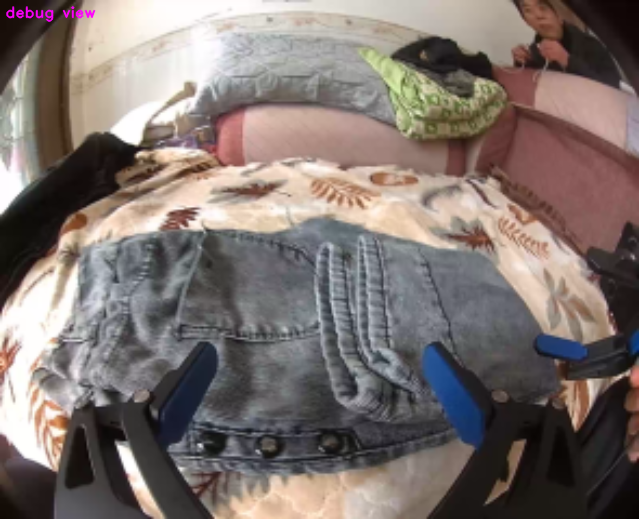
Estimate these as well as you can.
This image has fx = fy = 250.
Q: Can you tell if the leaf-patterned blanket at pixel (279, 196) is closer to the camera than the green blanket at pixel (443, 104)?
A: yep
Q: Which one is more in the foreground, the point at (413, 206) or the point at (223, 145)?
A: point at (413, 206)
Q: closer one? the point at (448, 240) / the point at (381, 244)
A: point at (381, 244)
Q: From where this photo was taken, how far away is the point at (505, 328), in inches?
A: 6.7
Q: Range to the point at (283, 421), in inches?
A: 4.5
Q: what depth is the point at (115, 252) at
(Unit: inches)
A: 6.6
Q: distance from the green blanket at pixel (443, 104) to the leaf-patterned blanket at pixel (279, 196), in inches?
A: 20.3
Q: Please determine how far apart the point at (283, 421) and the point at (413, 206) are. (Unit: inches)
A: 13.7
